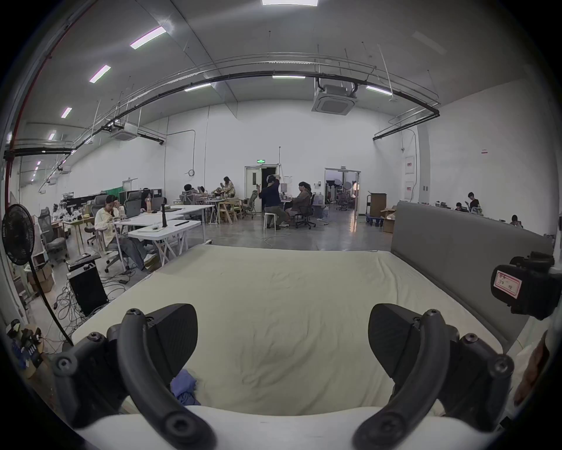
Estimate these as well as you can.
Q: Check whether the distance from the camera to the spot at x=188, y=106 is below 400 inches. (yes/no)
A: Yes
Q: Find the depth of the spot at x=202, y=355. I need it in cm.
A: 43.2 centimeters
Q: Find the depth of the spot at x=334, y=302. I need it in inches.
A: 30.5 inches
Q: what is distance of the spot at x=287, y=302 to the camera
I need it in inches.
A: 31.0 inches
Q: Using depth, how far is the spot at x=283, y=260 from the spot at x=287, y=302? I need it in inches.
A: 20.4 inches
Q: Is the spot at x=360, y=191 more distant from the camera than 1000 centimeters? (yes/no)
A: No
